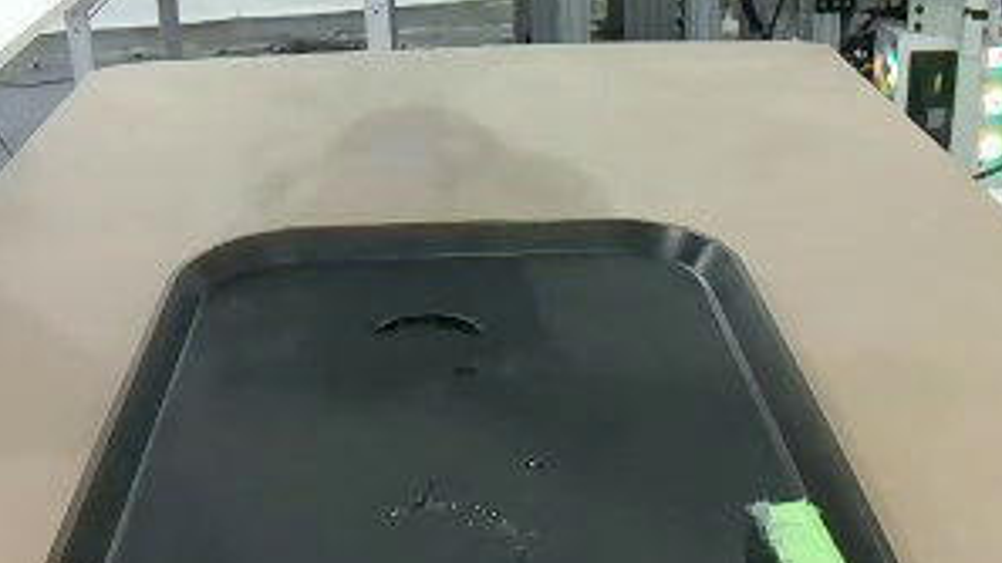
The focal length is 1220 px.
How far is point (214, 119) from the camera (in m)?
0.809
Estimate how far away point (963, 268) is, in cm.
55.1
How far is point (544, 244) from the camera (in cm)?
59.4
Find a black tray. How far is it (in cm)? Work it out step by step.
Location: (420, 490)
Edge pixels: (73, 512), (851, 480)
Size in the image = √((851 − 73)² + (512 − 480)²) = 779 px
True size ≈ 26.7 cm
Distance = focal length × true size ÷ size in the image = 1220 × 26.7 ÷ 779 = 41.8 cm
